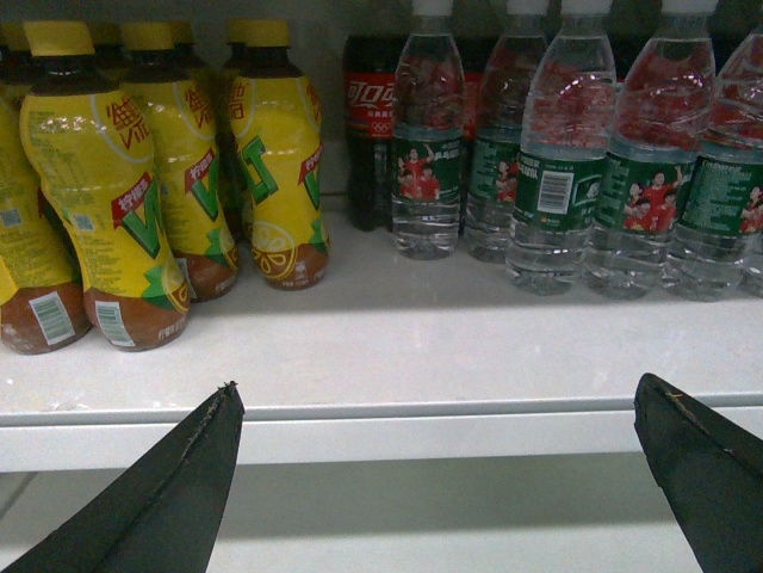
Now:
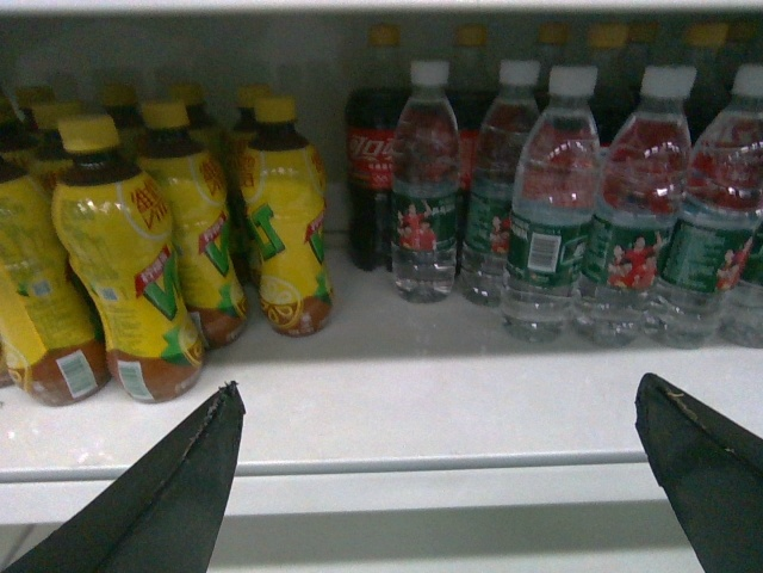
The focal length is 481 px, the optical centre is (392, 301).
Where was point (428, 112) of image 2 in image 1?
[431, 48]
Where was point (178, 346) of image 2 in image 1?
[161, 287]
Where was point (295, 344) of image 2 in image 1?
[288, 297]
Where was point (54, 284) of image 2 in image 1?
[25, 215]
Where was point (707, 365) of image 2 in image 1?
[729, 316]
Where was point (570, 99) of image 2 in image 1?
[584, 19]
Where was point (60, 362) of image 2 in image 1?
[33, 303]
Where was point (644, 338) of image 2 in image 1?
[660, 291]
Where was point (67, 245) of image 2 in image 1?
[36, 165]
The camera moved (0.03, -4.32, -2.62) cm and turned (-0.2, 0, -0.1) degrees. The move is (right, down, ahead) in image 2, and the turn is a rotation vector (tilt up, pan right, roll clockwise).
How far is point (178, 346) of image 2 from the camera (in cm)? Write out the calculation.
Match in image 1: (161, 287)
Lens distortion: small
Without the rotation = (161, 287) rotated by (0.2, 0, 0.1) degrees = (161, 285)
Parallax in y = 285 - 346 = -61 px
Pixels from centre = 285 - 301 = -16 px
Depth = (focal length * move down - pixels from centre * move ahead) / parallax = (481 * (-4.32) - (-16) * (-2.62)) / (-61) = (-2077.92 - 41.92) / (-61) = -2119.84 / (-61) = 34.8 cm
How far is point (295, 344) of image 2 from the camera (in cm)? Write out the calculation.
Match in image 1: (288, 297)
Lens distortion: small
Without the rotation = (288, 297) rotated by (0.2, 0, 0.1) degrees = (288, 295)
Parallax in y = 295 - 344 = -49 px
Pixels from centre = 295 - 301 = -6 px
Depth = (focal length * move down - pixels from centre * move ahead) / parallax = (481 * (-4.32) - (-6) * (-2.62)) / (-49) = (-2077.92 - 15.72) / (-49) = -2093.64 / (-49) = 42.7 cm
